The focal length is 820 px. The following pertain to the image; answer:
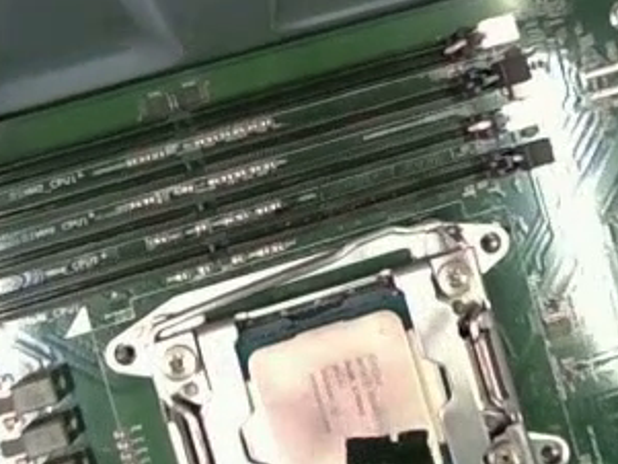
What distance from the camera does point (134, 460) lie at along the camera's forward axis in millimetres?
204

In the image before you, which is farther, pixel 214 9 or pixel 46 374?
pixel 46 374

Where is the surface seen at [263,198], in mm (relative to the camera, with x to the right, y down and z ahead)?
(-11, -9, 201)

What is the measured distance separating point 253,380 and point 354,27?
89mm

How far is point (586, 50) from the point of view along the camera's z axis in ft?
0.677

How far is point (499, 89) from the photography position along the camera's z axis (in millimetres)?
193

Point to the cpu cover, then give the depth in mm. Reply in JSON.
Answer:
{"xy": [495, 370], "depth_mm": 203}

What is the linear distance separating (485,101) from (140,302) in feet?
0.320

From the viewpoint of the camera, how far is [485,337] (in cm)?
20.2

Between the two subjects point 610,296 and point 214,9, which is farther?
point 610,296

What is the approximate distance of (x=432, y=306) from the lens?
0.658 feet

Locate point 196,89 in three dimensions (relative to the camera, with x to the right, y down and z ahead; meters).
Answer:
(-0.028, -0.035, 0.200)

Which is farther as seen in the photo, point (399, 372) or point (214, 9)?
point (399, 372)

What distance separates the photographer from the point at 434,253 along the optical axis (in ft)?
0.663

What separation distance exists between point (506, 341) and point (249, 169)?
78mm

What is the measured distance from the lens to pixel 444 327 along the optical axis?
201mm

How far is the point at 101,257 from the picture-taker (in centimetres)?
20.1

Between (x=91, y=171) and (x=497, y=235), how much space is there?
0.102m
